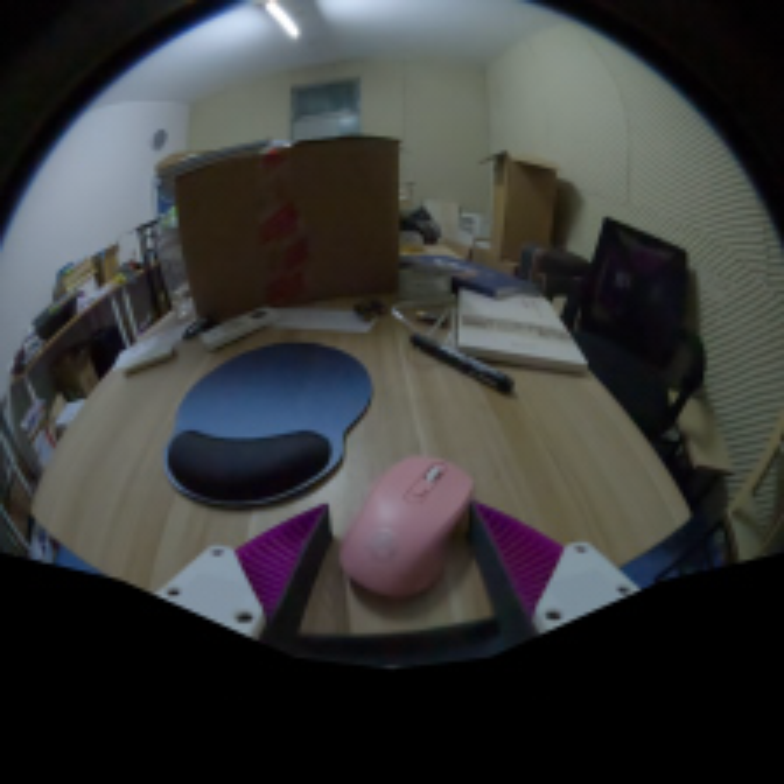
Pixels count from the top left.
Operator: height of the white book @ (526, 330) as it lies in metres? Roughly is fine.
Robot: 0.02m
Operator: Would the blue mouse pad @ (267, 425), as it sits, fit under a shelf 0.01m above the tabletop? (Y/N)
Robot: N
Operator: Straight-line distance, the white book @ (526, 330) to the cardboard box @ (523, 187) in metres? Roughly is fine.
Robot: 1.85m
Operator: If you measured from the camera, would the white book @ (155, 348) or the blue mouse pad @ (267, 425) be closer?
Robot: the blue mouse pad
